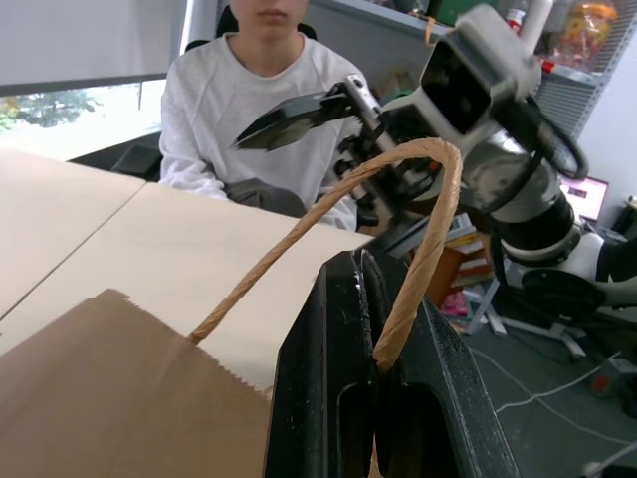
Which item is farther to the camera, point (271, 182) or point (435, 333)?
point (271, 182)

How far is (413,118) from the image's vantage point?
25.0cm

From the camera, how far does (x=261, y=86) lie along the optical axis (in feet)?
2.684

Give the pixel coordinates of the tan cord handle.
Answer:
[425,257]

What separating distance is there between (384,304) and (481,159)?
9.04 inches

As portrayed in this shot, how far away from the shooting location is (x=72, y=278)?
1.292ft

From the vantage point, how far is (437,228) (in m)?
0.069

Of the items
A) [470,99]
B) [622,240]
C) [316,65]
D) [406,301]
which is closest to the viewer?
[406,301]

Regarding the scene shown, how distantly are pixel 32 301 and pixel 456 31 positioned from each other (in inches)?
15.80

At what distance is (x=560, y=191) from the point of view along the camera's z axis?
0.982 ft

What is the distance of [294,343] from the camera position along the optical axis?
0.066m

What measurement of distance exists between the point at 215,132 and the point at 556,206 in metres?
0.723

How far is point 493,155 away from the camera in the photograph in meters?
0.262

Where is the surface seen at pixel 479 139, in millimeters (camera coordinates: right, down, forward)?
(100, -61, 243)

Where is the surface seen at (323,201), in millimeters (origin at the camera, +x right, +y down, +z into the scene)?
(2, -12, 126)

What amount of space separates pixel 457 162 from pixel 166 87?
923mm

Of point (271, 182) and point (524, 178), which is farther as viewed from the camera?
point (271, 182)

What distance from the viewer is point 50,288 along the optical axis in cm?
37.4
